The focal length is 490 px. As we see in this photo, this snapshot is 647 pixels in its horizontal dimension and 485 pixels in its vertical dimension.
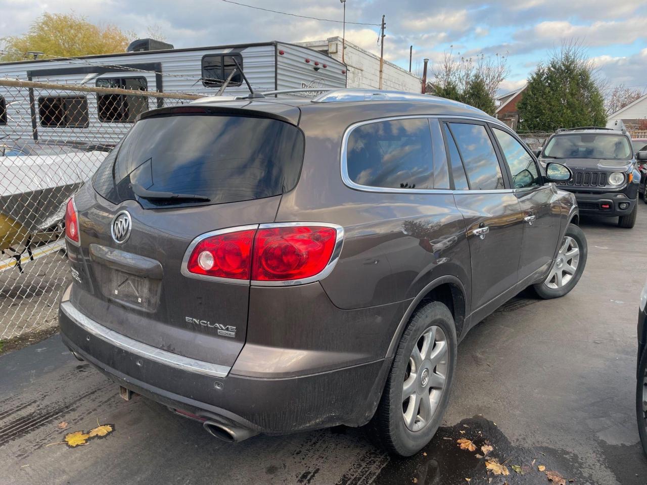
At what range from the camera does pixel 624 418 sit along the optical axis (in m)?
3.03

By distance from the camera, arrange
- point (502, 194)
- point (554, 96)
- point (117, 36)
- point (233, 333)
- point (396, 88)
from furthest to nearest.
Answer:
point (117, 36) > point (554, 96) > point (396, 88) > point (502, 194) > point (233, 333)

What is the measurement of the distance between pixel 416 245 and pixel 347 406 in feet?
2.72

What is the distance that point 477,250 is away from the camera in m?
3.03

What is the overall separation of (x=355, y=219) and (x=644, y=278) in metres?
5.35

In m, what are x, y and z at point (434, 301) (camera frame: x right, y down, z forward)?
(0.61, 0.32, 2.70)

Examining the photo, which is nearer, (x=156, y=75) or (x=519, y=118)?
(x=156, y=75)

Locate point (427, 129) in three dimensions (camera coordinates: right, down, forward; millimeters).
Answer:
(615, -666, 2902)

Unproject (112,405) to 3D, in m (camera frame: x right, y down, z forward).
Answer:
(-1.32, 1.03, 3.10)

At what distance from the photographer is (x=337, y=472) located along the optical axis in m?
2.52

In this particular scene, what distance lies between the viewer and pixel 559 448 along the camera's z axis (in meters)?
2.72

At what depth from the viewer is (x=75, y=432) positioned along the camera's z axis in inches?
111

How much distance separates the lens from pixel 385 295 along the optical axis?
7.29 ft

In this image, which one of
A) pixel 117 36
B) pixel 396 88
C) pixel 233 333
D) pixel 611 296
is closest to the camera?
pixel 233 333

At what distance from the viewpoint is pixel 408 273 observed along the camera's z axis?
92.3 inches

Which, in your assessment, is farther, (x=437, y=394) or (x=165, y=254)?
(x=437, y=394)

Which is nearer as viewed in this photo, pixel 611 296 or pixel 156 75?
pixel 611 296

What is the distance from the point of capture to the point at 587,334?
429 cm

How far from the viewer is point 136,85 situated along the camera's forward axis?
34.1ft

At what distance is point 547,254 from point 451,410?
2.00 m

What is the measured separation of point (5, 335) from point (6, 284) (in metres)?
1.38

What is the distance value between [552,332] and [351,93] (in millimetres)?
2932

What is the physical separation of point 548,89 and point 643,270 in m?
20.8
